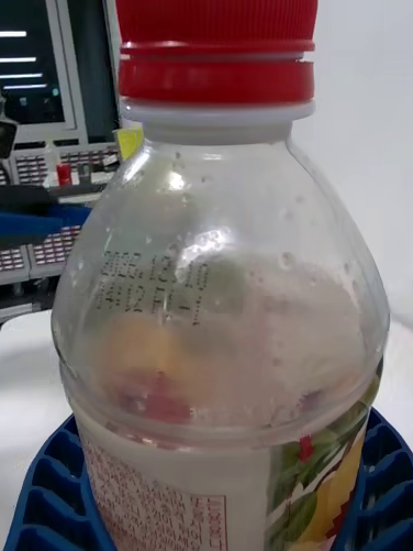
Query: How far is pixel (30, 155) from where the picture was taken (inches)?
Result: approx. 124.0 inches
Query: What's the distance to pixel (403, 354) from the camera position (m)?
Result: approx. 0.571 meters
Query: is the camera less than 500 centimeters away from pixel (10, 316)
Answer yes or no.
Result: yes
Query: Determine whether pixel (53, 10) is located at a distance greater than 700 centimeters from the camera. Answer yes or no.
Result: no
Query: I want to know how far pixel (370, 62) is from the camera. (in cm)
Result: approx. 62.4 centimeters
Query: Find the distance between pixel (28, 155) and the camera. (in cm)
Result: approx. 314.6 centimeters
